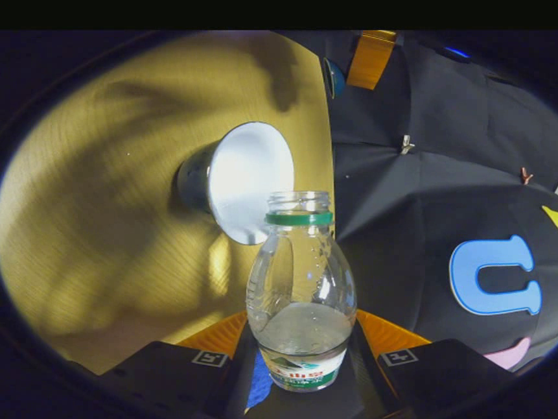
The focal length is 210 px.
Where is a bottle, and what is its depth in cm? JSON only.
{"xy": [302, 286], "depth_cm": 9.9}
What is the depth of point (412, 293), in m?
0.452
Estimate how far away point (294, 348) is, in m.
0.100
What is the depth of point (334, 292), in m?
0.102
